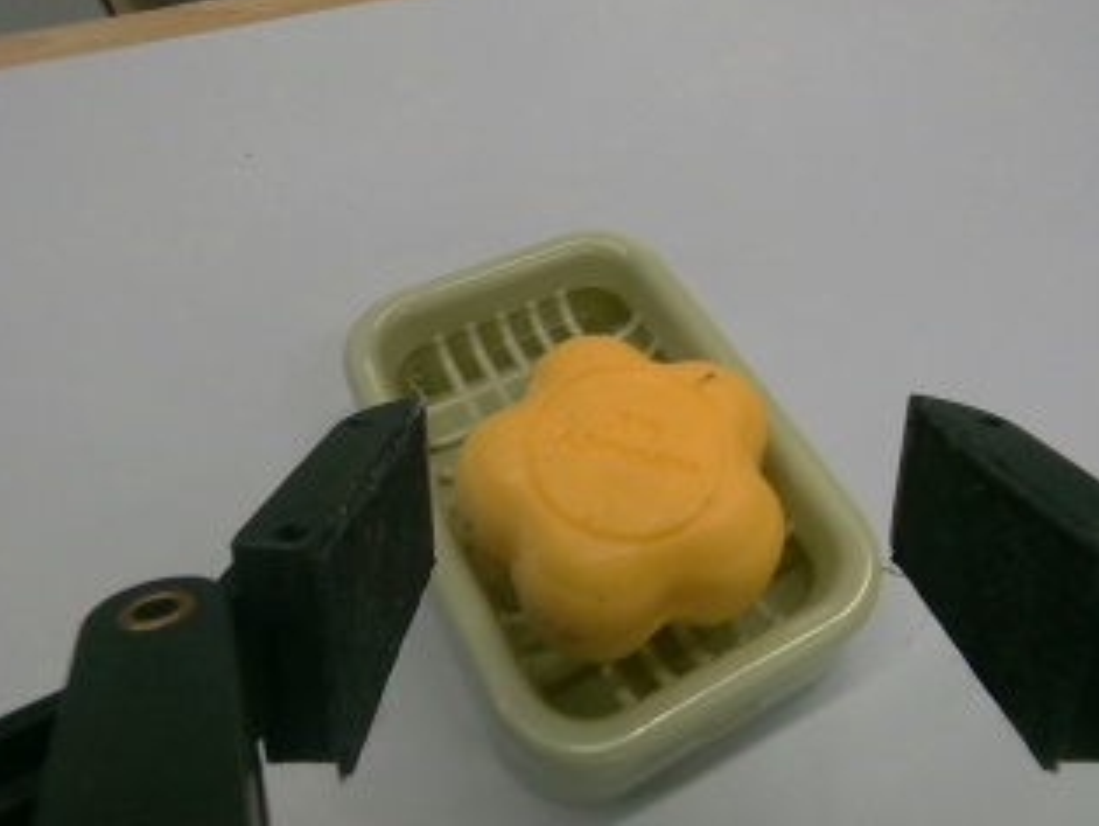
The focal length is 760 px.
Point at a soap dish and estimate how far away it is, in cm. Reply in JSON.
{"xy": [596, 726], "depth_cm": 13.4}
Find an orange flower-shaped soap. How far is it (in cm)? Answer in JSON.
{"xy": [617, 502], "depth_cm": 13.2}
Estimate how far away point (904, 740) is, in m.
0.161
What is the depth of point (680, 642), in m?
0.152
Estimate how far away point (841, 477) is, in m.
0.197
